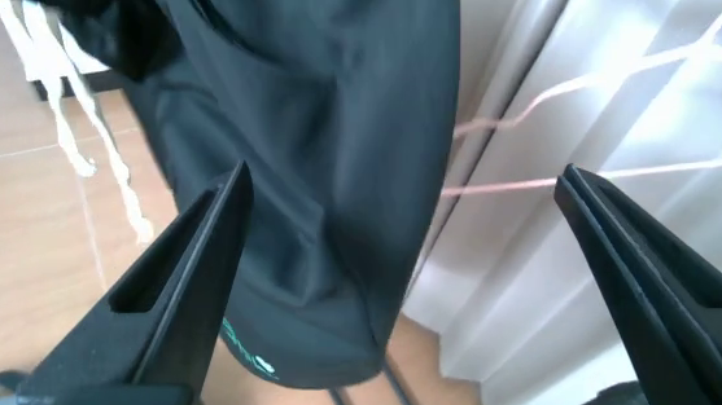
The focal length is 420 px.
(1) Camera distance of the spot at pixel column 712, row 247? A rough figure will do.
Solution: 534 mm
(2) Tell me if the spot at pixel column 707, row 243 is beyond 900 mm from the camera.
Solution: no
(3) Q: distance between the spot at pixel column 11, row 100 and the spot at pixel column 5, row 286? A rough figure will do.
Solution: 787 mm
